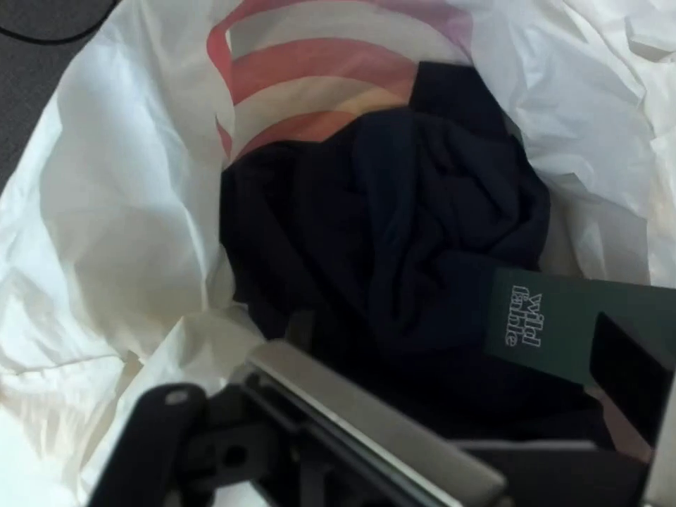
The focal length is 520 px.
> Is point (10, 167) less than 60 cm out from the lens?
no
> depth of point (542, 73) relative to point (631, 341), how much more
9.1 cm
> Please tell me the depth of point (186, 39) as seen from the camera.
21.9 cm
